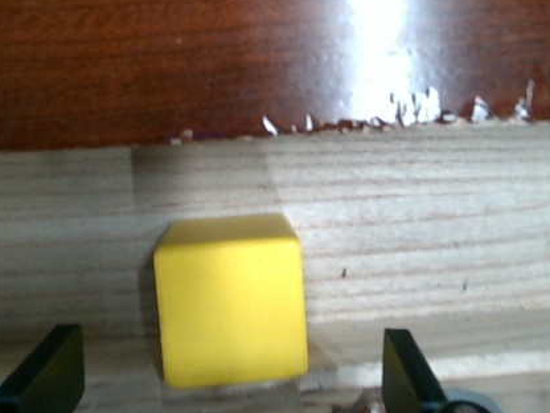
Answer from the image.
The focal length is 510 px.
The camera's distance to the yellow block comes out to 7 inches.
